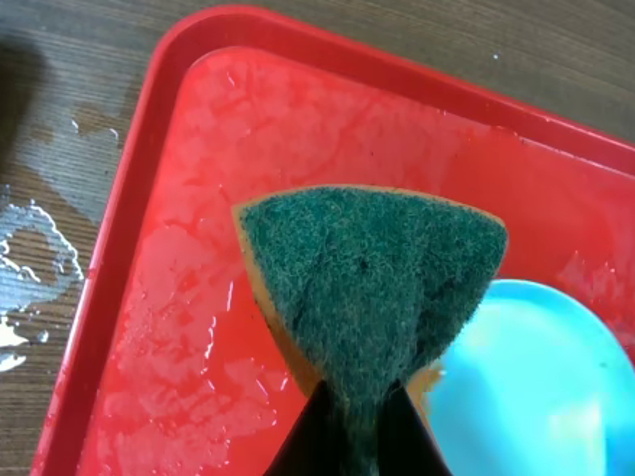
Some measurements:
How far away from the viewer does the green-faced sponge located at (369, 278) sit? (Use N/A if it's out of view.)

9.4 centimetres.

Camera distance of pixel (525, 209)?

28.0 centimetres.

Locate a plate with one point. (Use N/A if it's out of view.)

(551, 395)

